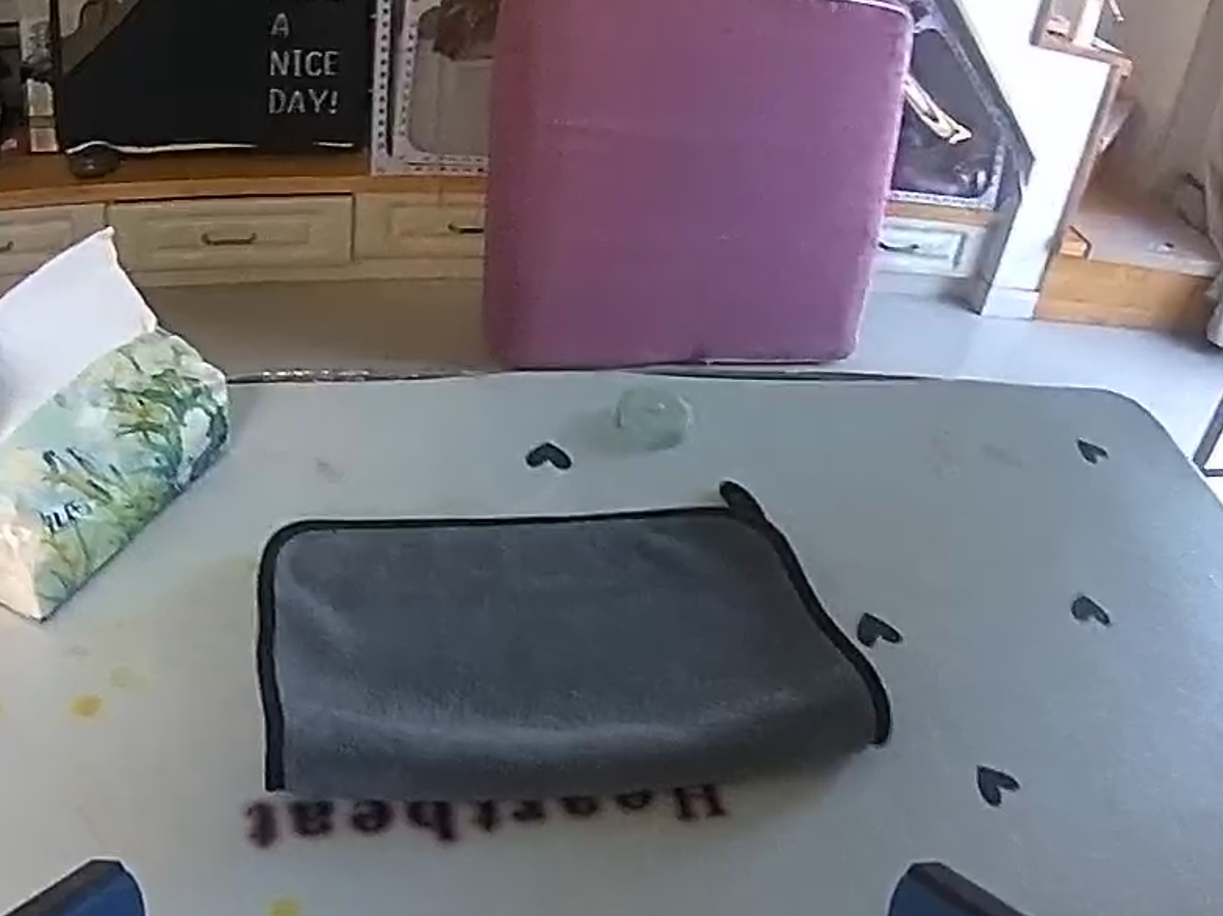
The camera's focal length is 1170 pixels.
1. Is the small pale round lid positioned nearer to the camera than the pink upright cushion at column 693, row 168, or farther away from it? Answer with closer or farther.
closer
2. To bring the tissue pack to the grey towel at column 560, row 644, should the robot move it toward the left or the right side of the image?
right
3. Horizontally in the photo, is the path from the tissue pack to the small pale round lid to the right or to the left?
right
